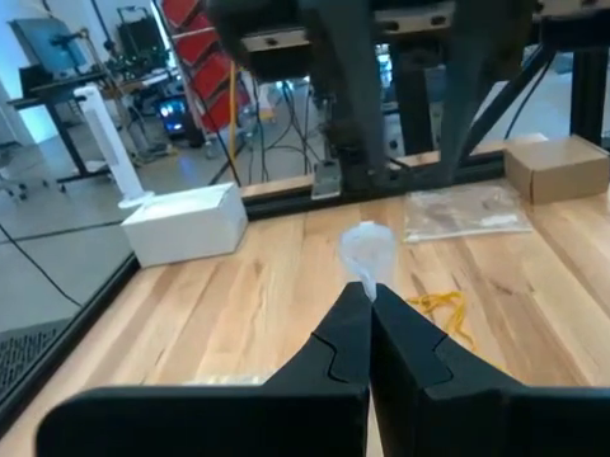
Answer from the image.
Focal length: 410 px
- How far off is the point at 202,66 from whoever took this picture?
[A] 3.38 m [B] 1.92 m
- A
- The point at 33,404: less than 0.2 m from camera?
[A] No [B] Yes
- A
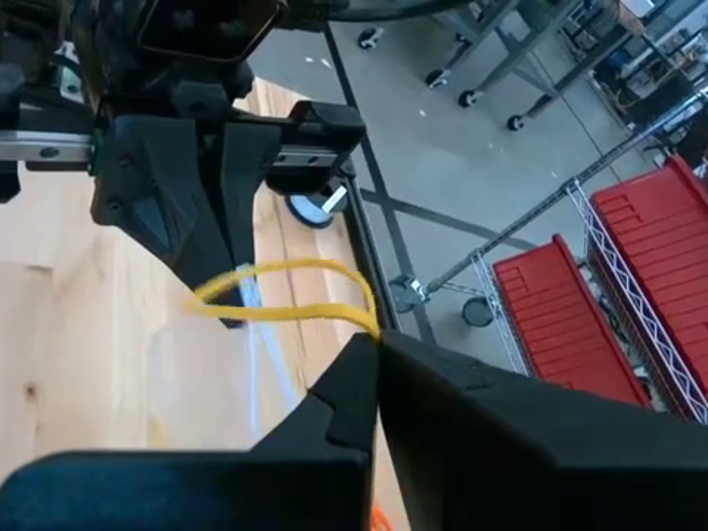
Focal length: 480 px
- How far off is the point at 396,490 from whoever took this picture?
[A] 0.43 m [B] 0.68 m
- A
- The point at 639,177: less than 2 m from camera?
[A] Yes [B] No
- A
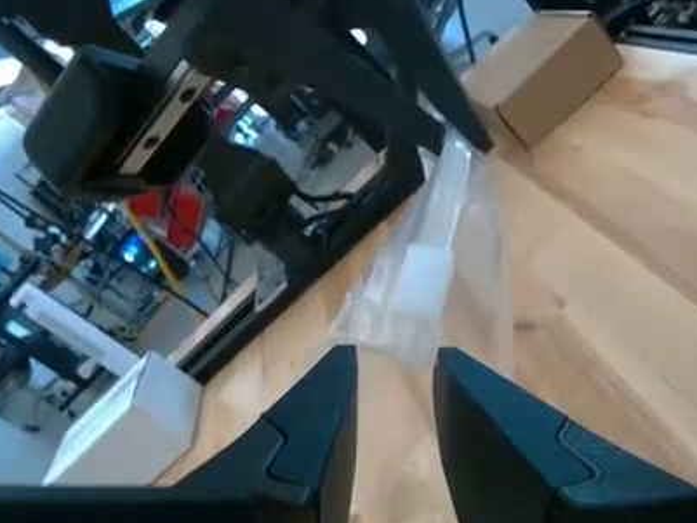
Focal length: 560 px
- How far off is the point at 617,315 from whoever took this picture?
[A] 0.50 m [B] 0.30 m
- B
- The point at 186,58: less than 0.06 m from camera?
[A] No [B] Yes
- A
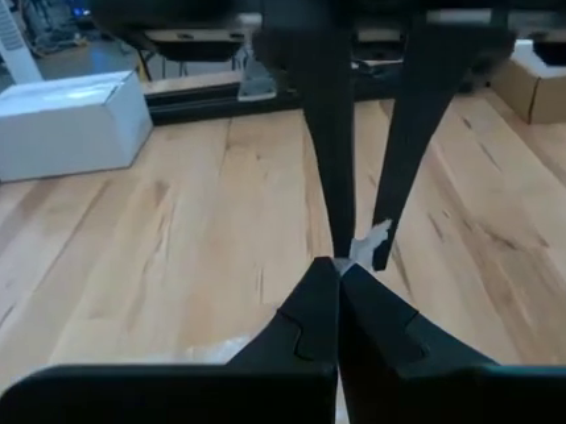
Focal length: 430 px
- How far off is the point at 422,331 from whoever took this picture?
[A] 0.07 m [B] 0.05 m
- A
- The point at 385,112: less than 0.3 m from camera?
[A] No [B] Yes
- A
